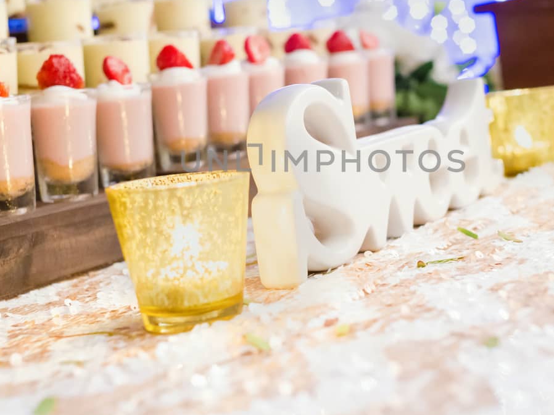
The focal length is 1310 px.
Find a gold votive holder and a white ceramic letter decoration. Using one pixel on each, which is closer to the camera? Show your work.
Gold votive holder: at (184, 245), depth ≈ 56.1 cm
White ceramic letter decoration: at (358, 176), depth ≈ 65.7 cm
Comparison: 56.1 < 65.7
Closer: gold votive holder
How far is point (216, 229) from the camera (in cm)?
56.7
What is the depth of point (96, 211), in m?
0.726
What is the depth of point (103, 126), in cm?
76.4
